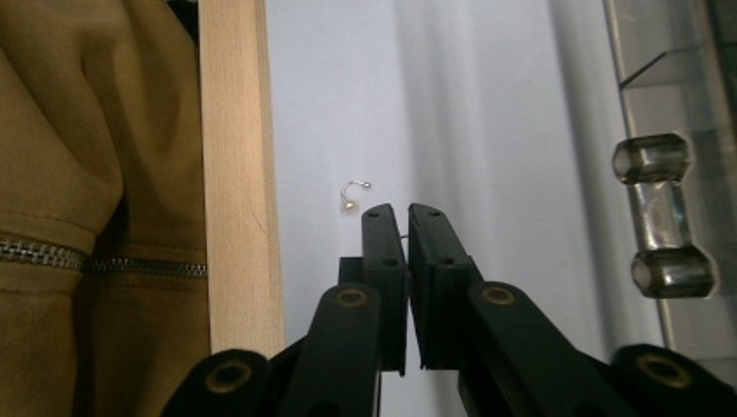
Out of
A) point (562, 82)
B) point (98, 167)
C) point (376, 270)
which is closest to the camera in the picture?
point (376, 270)

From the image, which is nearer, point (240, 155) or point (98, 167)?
point (98, 167)

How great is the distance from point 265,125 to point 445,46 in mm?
92

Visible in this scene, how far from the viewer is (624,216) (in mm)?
164

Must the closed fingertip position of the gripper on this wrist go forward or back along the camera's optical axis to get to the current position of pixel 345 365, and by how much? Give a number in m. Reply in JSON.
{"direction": "back", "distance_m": 0.059}

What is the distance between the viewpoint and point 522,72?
0.562 feet

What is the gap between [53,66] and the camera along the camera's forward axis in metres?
0.152

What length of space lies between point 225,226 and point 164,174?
1.51 inches

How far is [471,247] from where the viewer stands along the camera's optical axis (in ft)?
0.534

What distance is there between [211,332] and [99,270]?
6.1 centimetres

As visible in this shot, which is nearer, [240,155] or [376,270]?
[376,270]

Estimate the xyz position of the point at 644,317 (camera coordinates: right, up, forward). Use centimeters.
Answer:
(11.7, -4.6, 15.9)

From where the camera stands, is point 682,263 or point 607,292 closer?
point 682,263

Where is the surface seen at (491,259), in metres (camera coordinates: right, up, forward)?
(0.053, -0.022, 0.162)

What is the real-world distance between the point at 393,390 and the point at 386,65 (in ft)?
0.465

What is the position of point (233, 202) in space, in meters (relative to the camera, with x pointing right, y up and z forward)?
(-0.065, 0.003, 0.184)

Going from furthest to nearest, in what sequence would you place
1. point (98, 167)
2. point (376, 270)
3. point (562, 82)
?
1. point (562, 82)
2. point (98, 167)
3. point (376, 270)

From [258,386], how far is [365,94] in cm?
14.1

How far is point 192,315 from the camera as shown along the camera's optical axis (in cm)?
18.4

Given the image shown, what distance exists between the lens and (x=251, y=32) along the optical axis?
7.62 inches

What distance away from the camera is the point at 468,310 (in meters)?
0.069

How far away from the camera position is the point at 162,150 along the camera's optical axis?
0.183 metres

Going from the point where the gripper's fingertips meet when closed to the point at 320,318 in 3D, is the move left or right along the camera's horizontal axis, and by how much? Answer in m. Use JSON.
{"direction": "left", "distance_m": 0.017}

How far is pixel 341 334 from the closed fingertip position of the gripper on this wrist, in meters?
0.056

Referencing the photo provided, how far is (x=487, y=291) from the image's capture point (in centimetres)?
7.0

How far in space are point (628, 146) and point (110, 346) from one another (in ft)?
0.703

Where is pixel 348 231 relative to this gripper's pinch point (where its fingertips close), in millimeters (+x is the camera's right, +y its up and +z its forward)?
(-17, -4, 52)
